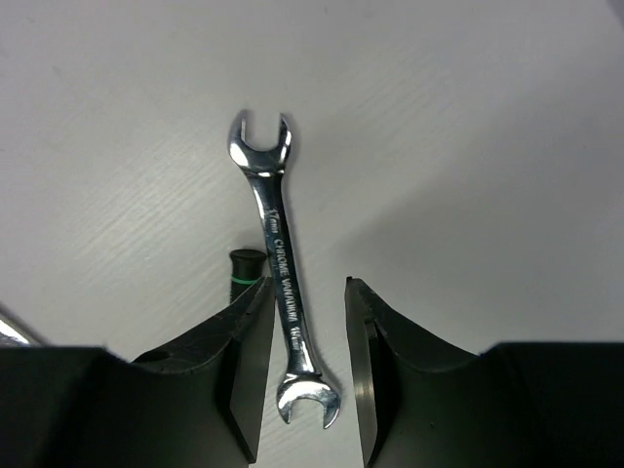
**Give me the range from the camera to the counter seen at (487, 146). Use inches. Just the number.**
7

**Estimate depth: the point at (380, 449). Use inches. Just the number.**
3

**Need depth of the silver open-end wrench seen at (278, 244) from the camera. Use inches. Just the number.**
8

**Compute the depth of the point at (591, 149) in camera coordinates. Use inches. Just the number.**
7

**how far is it the counter seen at (487, 146) to the silver open-end wrench seen at (278, 244)
Use inches. Just the number.**
5

